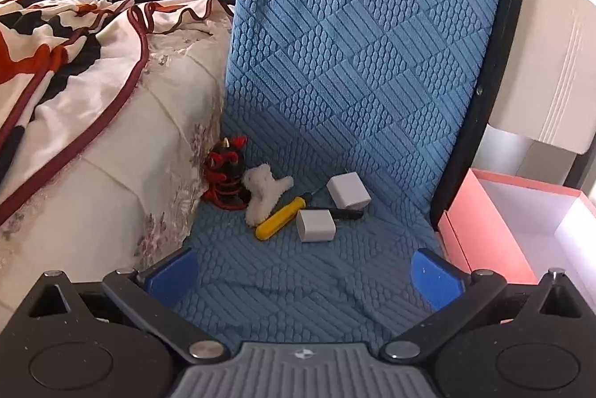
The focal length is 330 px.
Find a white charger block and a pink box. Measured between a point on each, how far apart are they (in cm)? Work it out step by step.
White charger block: at (349, 193), depth: about 49.7 cm
Pink box: at (519, 228), depth: about 51.4 cm
Offset across the image: about 33.2 cm
Depth offset = 51.4 - 49.7 = 1.7 cm
Distance = sqrt(offset across the image^2 + depth offset^2) = sqrt(33.2^2 + 1.7^2) = 33.2 cm
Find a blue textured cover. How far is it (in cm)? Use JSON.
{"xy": [368, 1], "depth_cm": 39.7}
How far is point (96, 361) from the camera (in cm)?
4.9
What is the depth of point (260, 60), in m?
0.439
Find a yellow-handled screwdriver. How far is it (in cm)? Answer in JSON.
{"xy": [265, 230], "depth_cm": 42.2}
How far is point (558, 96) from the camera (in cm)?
42.1
